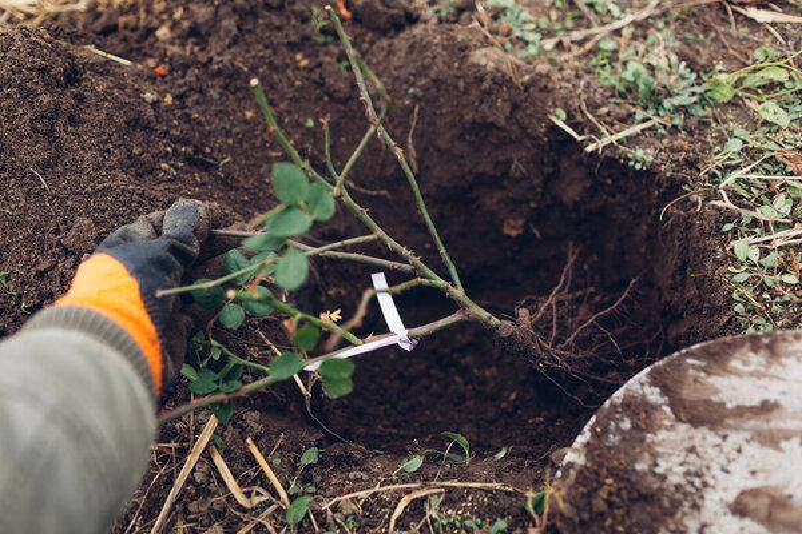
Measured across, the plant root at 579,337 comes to 0.158 m.
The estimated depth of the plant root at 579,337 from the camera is 0.780 m.
